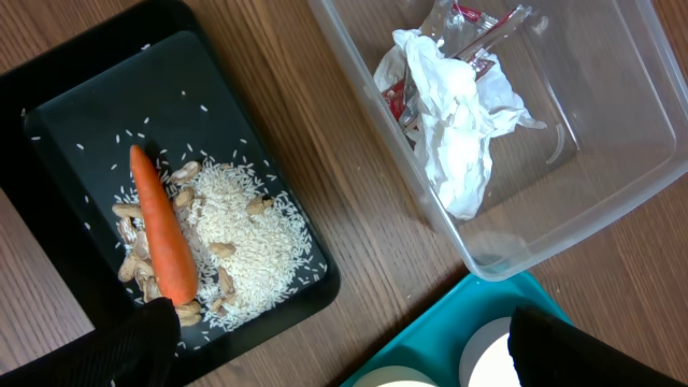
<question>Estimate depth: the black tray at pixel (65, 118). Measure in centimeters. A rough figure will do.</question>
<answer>roughly 29 cm</answer>
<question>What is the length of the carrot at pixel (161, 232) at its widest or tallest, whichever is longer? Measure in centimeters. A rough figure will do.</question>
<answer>roughly 13 cm</answer>
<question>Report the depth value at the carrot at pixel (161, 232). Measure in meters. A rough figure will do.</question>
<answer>roughly 0.28 m</answer>
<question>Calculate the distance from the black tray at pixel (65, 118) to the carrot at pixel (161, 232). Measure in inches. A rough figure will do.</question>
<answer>roughly 5 in</answer>
